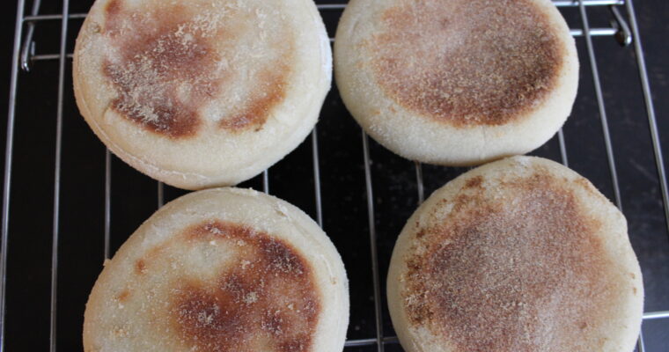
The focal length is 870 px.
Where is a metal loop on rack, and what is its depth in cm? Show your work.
Pixel: (621, 27)
Edge pixels: (613, 6), (627, 45)
Apparent span = sqrt((627 - 613)**2 + (45 - 6)**2) = 41 px
Actual span ~ 1.6 cm
Depth = focal length * actual span / apparent span = 870 * 1.6 / 41 = 34.0 cm
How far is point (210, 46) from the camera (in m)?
0.30
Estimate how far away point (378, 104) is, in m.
0.31
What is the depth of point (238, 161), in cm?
30.0
